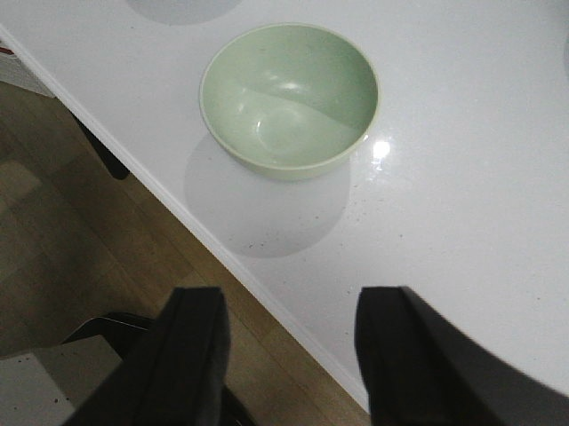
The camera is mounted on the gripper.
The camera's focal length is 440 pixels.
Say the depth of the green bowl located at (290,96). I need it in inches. around 14.7 inches
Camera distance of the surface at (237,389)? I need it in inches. around 38.6 inches
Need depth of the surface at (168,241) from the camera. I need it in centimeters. around 114.1 centimeters
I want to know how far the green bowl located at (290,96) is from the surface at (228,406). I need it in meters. around 0.807 meters
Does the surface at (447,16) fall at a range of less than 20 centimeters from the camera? no
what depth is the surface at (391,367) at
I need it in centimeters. around 8.2 centimeters
